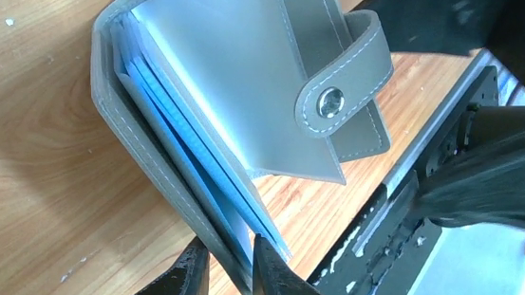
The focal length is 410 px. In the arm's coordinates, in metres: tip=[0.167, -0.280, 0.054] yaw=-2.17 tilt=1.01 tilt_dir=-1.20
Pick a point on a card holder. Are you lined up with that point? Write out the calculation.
Card holder: pixel (240, 73)
Going straight down, the gripper lands at: (160, 224)
Gap right in the picture ≈ 0.009 m
Gap up in the picture ≈ 0.062 m
Picture right, in the arm's axes = (cos(yaw), sin(yaw)) = (cos(-2.17), sin(-2.17)) = (-0.564, -0.826)
Picture up, in the arm's axes = (-sin(yaw), cos(yaw)) = (0.826, -0.564)
Move = gap right · picture right + gap up · picture up = 0.009 · (-0.564, -0.826) + 0.062 · (0.826, -0.564) = (0.046, -0.042) m
Target = tip + move = (0.167, -0.280) + (0.046, -0.042) = (0.213, -0.322) m
Distance to move = √(0.046² + (-0.042)²) = 0.062 m
Lined up (within 0.02 m)? 0.062 ≥ 0.02, so no
